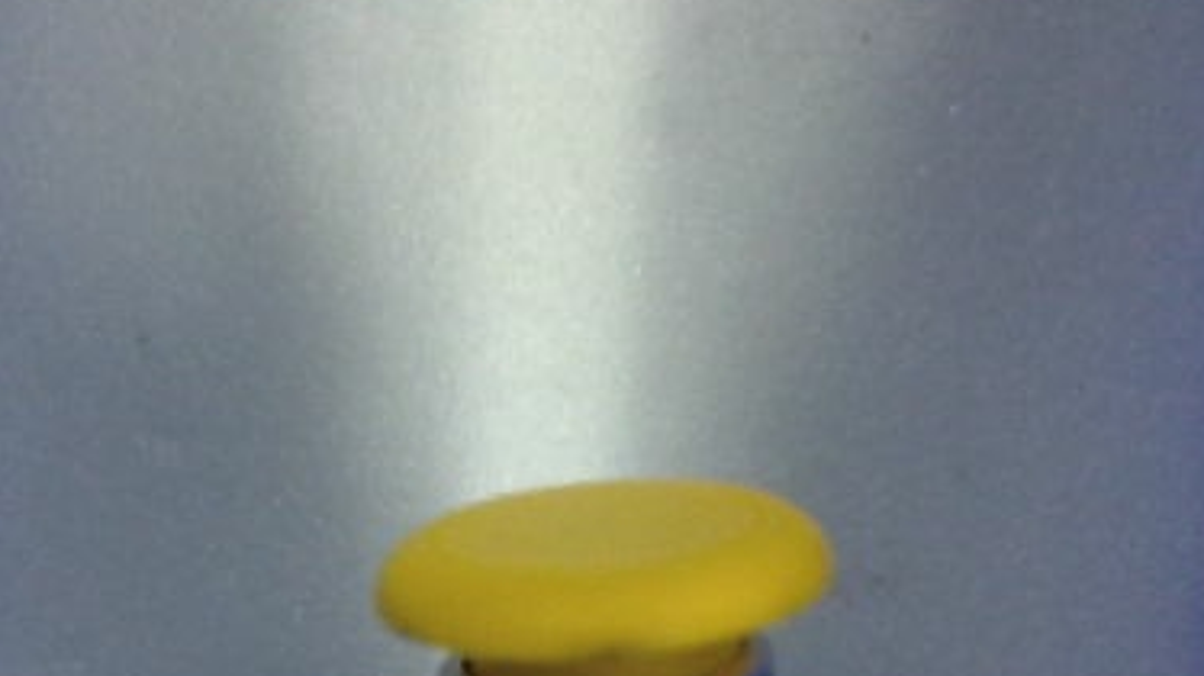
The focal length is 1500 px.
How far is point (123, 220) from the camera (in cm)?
18.1
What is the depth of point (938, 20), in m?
0.18
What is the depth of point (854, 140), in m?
0.18
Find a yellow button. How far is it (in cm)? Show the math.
Position in the image: (593, 593)
Edge pixels: (382, 611), (827, 570)
Size in the image = sqrt((827 - 382)**2 + (611 - 570)**2) = 447 px
Real size ~ 4.0 cm
Distance from the camera = focal length * real size / size in the image = 1500 * 4.0 / 447 = 13.4 cm
